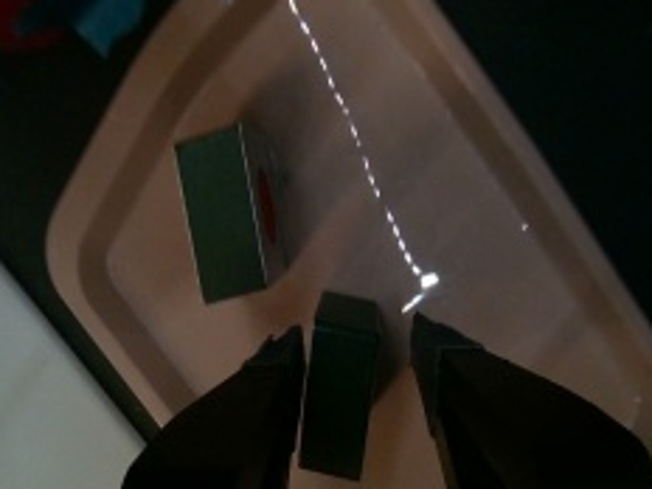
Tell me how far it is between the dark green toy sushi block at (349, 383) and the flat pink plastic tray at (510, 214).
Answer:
about 8.0 centimeters
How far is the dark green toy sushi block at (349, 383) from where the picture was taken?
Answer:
about 13.0 centimeters
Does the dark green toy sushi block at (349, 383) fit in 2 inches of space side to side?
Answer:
yes
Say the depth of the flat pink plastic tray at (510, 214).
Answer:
about 16.2 centimeters
